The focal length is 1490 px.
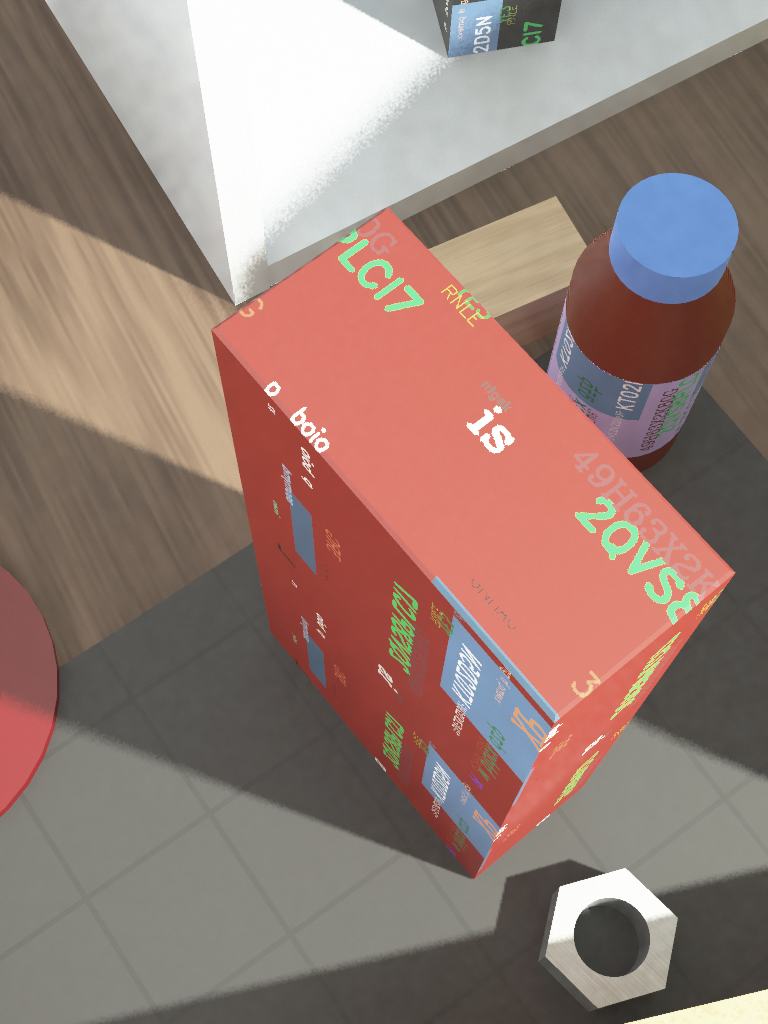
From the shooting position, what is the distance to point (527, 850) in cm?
41.8

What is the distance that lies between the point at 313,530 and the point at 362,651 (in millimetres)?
48

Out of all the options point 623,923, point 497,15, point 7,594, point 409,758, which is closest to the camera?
point 409,758

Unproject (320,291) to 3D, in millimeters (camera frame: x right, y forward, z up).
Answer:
(-11, 268, 40)

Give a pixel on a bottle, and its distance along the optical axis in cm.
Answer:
(648,313), 37.8 cm

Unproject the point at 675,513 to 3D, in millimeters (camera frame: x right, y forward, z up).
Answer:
(50, 253, 0)

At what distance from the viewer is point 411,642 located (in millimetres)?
291

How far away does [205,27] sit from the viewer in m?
0.36

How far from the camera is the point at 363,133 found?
491 millimetres

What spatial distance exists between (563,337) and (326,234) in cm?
10.1

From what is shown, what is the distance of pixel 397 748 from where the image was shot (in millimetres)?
382

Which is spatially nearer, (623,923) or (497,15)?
(623,923)

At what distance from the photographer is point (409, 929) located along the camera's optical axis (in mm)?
409

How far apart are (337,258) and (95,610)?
203 millimetres

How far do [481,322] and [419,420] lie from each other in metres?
0.02

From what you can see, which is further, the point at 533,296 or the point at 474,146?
the point at 474,146

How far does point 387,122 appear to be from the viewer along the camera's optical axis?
0.49 metres

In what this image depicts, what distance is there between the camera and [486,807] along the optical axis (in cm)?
33.3
